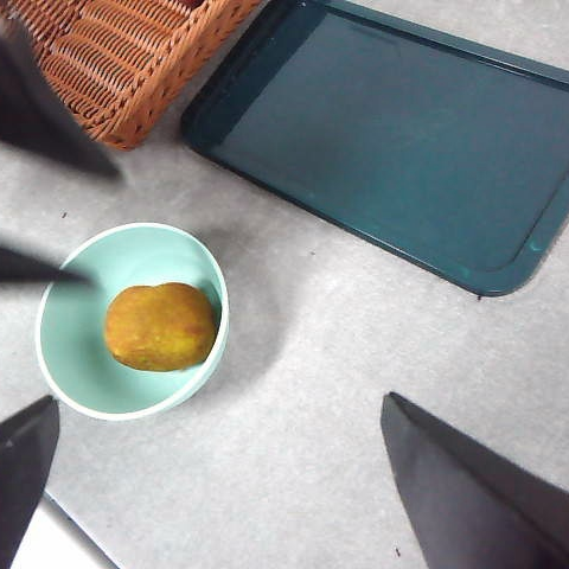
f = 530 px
Relative to the gripper, is the basket at (116, 58) on the left? Answer: yes
Is the bowl at (69, 356) beyond where the jaws end up after a 11 in advance along their pointing direction? Answer: no
Which direction, left or right, aligns the end effector with the bowl at (69, 356)? Answer in a sentence. Answer: Horizontally, the bowl at (69, 356) is offset from the gripper to the left.
How far must you still advance to be level with the basket at (116, 58) (inches)? Answer in a sentence. Answer: The forward offset of the basket at (116, 58) from the gripper's fingertips along the tool axis is 15.2 in.
